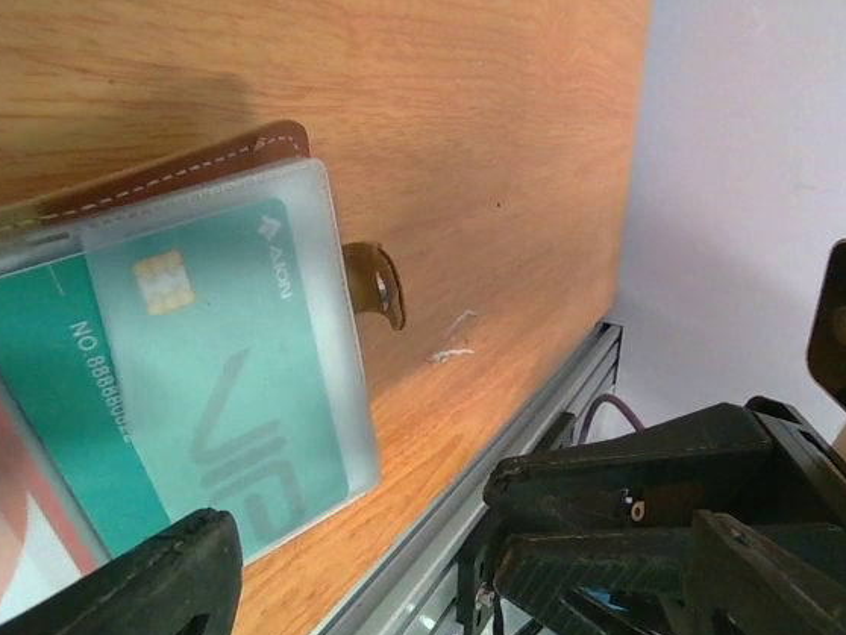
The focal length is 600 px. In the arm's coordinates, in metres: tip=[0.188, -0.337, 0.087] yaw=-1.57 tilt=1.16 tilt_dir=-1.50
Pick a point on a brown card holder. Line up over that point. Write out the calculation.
Brown card holder: pixel (278, 141)
Going straight down, the gripper lands at: (175, 453)
Offset right in the picture ≈ 0.035 m
Offset up in the picture ≈ 0.058 m
Picture right, in the arm's axes = (cos(yaw), sin(yaw)) = (cos(-1.57), sin(-1.57)) = (0.001, -1.000)
Picture up, in the arm's axes = (-sin(yaw), cos(yaw)) = (1.000, 0.001)
Move = offset right × picture right + offset up × picture up = 0.035 × (0.001, -1.000) + 0.058 × (1.000, 0.001) = (0.058, -0.035) m
Target = tip + move = (0.188, -0.337) + (0.058, -0.035) = (0.246, -0.372) m
Distance to move = √(0.058² + (-0.035)²) = 0.068 m
Lined up before the move (within 0.02 m)? 0.068 ≥ 0.02, so no
